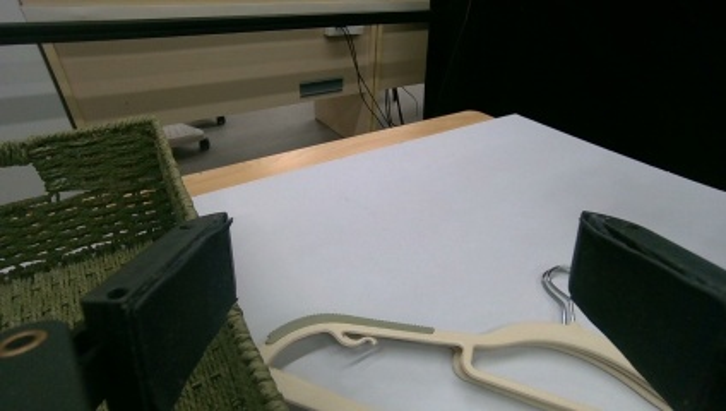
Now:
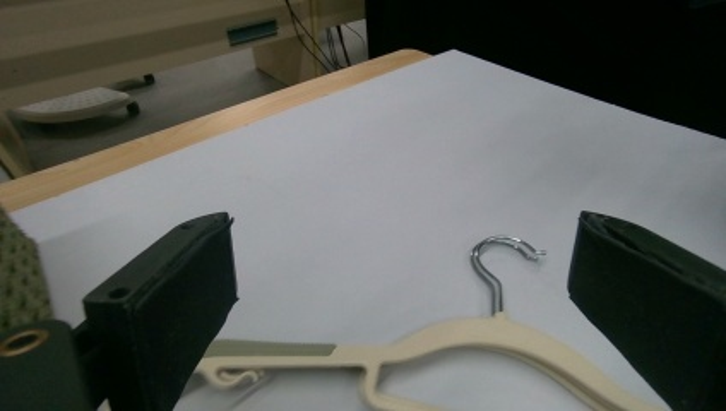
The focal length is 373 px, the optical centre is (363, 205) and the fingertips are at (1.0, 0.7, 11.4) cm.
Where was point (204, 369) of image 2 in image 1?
[333, 330]
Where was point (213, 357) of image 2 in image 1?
[337, 323]
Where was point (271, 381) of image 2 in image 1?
[380, 350]
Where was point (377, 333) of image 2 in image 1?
[468, 324]
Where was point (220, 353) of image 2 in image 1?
[343, 322]
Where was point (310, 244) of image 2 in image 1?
[404, 254]
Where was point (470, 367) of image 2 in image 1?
[548, 360]
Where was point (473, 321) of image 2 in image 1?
[549, 324]
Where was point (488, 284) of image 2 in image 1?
[559, 302]
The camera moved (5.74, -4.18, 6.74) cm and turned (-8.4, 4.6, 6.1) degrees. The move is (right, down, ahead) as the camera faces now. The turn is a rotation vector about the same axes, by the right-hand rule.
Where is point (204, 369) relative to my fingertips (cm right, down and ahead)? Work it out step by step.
Same point in image 1: (333, 330)
Lens distortion: small
Corrected for the turn = (333, 330) rotated by (8.4, -4.6, -6.1) degrees = (315, 276)
Shift in x = 315 − 204 = 111 px
Pixels from centre = 315 − 363 = -48 px
Depth = (focal length × move right − pixels from centre × move ahead) / shift = (373 × 5.74 − (-48) × 6.74) / 111 = (2141.02 − (-323.52)) / 111 = 2464.54 / 111 = 22.2 cm
Right of the camera = (x − centre x) × depth / focal length = (204 − 363) × 22.2 / 373 = -9.5 cm
Down from the camera = (y − centre y) × depth / focal length = (369 − 205) × 22.2 / 373 = 9.8 cm
From the fingertips = (right, down, depth) − fingertips = (-9.5, 9.8, 22.2) − (1.0, 0.7, 11.4) = (-10.5, 9.1, 10.8) cm
Between the fingers? no
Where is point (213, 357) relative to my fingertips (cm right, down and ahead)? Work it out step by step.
Same point in image 1: (337, 323)
Lens distortion: small
Corrected for the turn = (337, 323) rotated by (8.4, -4.6, -6.1) degrees = (318, 269)
Shift in x = 318 − 213 = 105 px
Pixels from centre = 318 − 363 = -45 px
Depth = (focal length × move right − pixels from centre × move ahead) / shift = (373 × 5.74 − (-45) × 6.74) / 105 = (2141.02 − (-303.3)) / 105 = 2444.32 / 105 = 23.3 cm
Right of the camera = (x − centre x) × depth / focal length = (213 − 363) × 23.3 / 373 = -9.4 cm
Down from the camera = (y − centre y) × depth / focal length = (357 − 205) × 23.3 / 373 = 9.5 cm
From the fingertips = (right, down, depth) − fingertips = (-9.4, 9.5, 23.3) − (1.0, 0.7, 11.4) = (-10.4, 8.8, 11.9) cm
Between the fingers? no
